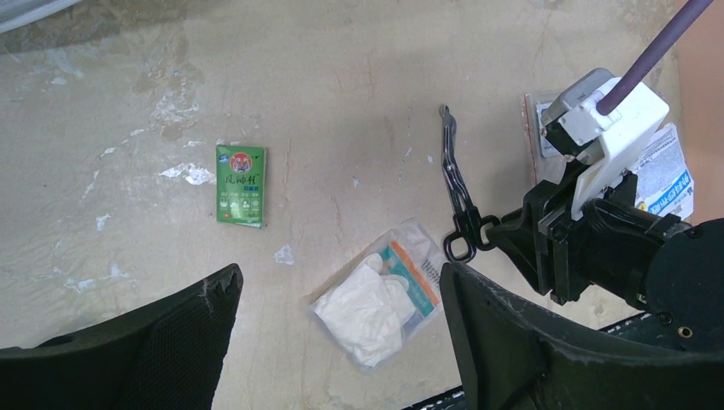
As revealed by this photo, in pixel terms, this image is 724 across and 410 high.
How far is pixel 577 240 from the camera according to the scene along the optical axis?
232mm

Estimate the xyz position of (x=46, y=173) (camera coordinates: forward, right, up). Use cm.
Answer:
(25.0, -22.2, 2.4)

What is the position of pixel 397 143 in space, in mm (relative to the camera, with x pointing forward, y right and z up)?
(319, 26, 57)

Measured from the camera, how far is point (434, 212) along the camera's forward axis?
1.107ft

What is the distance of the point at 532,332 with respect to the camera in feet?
0.271

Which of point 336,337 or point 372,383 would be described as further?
point 372,383

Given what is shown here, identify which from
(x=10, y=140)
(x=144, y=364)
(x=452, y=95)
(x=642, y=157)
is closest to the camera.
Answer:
(x=144, y=364)

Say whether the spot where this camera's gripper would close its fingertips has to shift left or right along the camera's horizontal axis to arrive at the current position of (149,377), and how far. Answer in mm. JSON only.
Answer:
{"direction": "left", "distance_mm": 43}

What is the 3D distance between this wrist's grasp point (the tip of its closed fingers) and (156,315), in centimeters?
7.3

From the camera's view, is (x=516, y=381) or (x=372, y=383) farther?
(x=372, y=383)

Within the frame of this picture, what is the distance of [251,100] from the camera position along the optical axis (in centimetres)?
28.2

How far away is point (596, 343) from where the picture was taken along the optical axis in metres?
0.072

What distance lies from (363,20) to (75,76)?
212 mm

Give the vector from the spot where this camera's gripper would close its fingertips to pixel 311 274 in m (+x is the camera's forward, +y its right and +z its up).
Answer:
(0.164, -0.040, -0.031)

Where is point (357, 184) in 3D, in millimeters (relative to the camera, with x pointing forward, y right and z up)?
(314, -9, 21)

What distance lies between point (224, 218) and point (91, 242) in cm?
9.7

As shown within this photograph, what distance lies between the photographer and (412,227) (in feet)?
1.081

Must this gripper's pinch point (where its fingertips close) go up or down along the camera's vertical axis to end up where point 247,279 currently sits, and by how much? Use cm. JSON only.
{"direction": "down", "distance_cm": 3.3}

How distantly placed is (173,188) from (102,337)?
221 mm

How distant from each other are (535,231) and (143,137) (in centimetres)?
28.6

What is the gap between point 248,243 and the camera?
295 mm

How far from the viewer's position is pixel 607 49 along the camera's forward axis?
370 millimetres

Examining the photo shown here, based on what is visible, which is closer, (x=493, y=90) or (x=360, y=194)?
(x=360, y=194)

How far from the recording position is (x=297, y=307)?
31.3 centimetres

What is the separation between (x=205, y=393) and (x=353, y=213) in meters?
0.212

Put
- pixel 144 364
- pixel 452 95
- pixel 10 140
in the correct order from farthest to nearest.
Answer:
pixel 452 95 > pixel 10 140 > pixel 144 364

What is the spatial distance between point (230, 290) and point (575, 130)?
0.186 m
